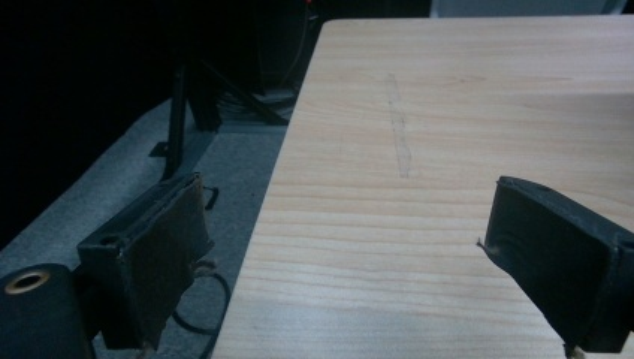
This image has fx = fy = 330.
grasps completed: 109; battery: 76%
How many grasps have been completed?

109 grasps

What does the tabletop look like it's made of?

It looks like light wood or a wood-grain laminate.

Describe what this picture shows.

Two black gripper fingers are held near the edge of a bare, light wood-look table, with a grey floor and some dark cables off to the left.

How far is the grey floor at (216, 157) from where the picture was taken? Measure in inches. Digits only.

52.5

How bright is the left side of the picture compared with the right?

The left side is much darker than the right.

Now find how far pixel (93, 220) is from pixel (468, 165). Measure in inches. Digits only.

48.1

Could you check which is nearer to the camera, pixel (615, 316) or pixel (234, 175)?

pixel (615, 316)

